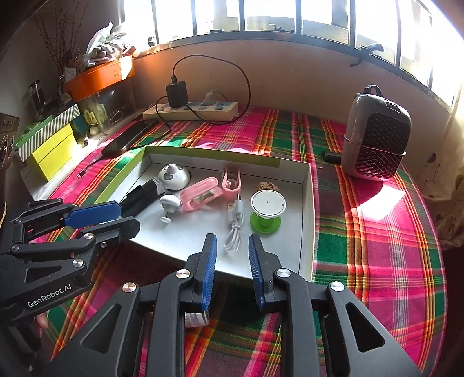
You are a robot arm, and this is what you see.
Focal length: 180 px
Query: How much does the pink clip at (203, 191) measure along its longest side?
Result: close to 4.4 centimeters
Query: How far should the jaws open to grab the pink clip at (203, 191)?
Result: I'd estimate 2.6 centimeters.
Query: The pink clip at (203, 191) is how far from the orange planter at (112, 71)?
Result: Looks like 49.6 centimeters.
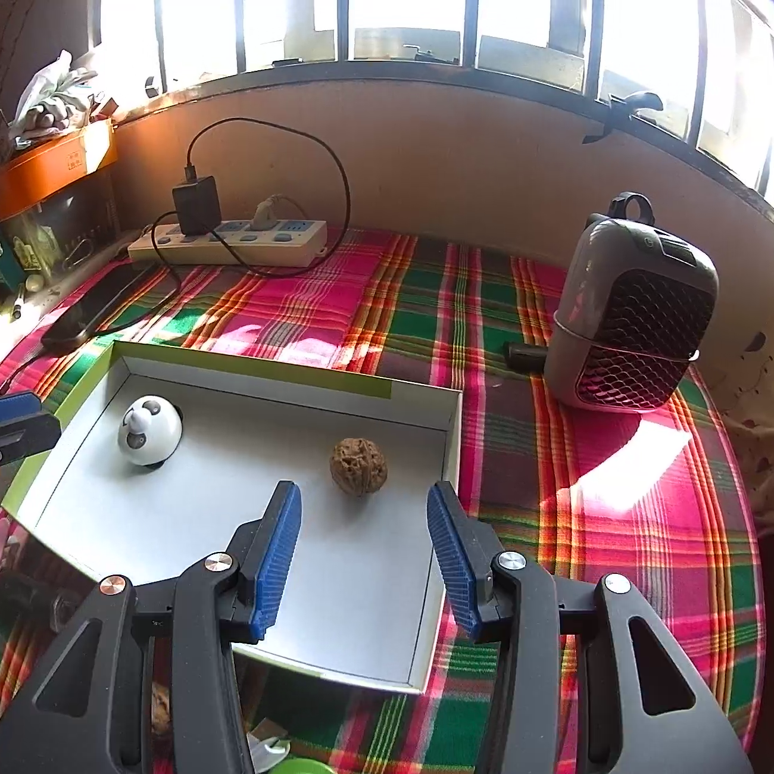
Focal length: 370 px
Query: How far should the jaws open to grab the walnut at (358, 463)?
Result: I'd estimate 2.7 centimeters.
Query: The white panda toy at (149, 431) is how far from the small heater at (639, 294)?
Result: Looks like 29.1 centimeters.
